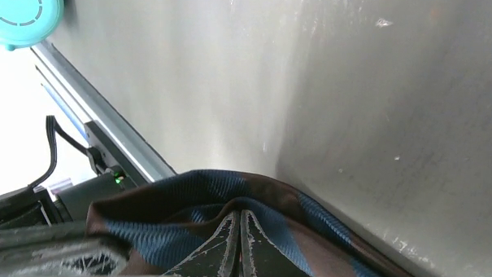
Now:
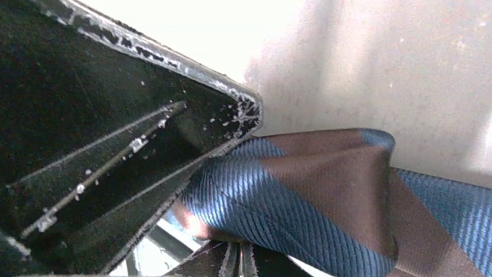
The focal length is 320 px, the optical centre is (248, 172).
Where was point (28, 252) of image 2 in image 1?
out of view
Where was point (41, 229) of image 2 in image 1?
out of view
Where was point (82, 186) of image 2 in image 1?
out of view
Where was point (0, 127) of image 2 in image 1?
out of view
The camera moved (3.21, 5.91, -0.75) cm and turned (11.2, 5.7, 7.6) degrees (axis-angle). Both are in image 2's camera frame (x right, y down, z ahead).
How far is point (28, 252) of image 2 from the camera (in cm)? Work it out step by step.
In image 1: out of view, so can't triangulate
Estimated depth: about 6.5 cm
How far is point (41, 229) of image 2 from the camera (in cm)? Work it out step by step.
In image 1: out of view, so can't triangulate
Estimated depth: about 6.6 cm
